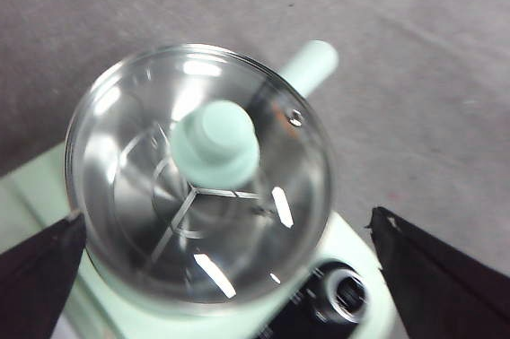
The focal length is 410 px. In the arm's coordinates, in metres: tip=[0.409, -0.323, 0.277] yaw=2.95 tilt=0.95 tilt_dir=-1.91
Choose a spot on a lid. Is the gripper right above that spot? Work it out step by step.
Lid: pixel (197, 163)
Spot straight below the gripper: (191, 288)
Offset right in the image ≈ -0.003 m
Offset up in the image ≈ 0.054 m
Image right, in the arm's axes = (cos(yaw), sin(yaw)) = (cos(2.95), sin(2.95)) = (-0.982, 0.190)
Image up, in the arm's axes = (-sin(yaw), cos(yaw)) = (-0.190, -0.982)
Move = offset right * image right + offset up * image up = -0.003 * (-0.982, 0.190) + 0.054 * (-0.190, -0.982) = (-0.007, -0.054) m
Target = tip + move = (0.409, -0.323) + (-0.007, -0.054) = (0.402, -0.377) m
Distance to move = sqrt((-0.007)^2 + (-0.054)^2) = 0.054 m
Lined up (within 0.02 m)? 0.054 >= 0.02, so no
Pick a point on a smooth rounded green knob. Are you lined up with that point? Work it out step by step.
Smooth rounded green knob: pixel (215, 154)
Spot straight below the gripper: (191, 288)
Offset right in the image ≈ 0.005 m
Offset up in the image ≈ 0.055 m
Image right, in the arm's axes = (cos(yaw), sin(yaw)) = (cos(2.95), sin(2.95)) = (-0.982, 0.190)
Image up, in the arm's axes = (-sin(yaw), cos(yaw)) = (-0.190, -0.982)
Move = offset right * image right + offset up * image up = 0.005 * (-0.982, 0.190) + 0.055 * (-0.190, -0.982) = (-0.015, -0.053) m
Target = tip + move = (0.409, -0.323) + (-0.015, -0.053) = (0.394, -0.376) m
Distance to move = sqrt((-0.015)^2 + (-0.053)^2) = 0.055 m
Lined up (within 0.02 m)? 0.055 >= 0.02, so no
